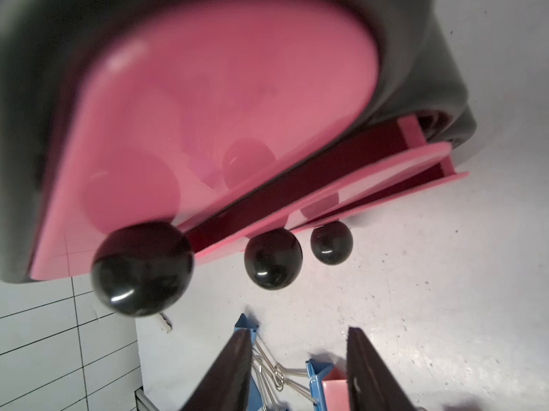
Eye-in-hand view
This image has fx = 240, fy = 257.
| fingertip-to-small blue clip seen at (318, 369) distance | 15.8 cm |
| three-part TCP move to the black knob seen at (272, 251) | 1.5 cm left, 1.0 cm up and 4.1 cm forward |
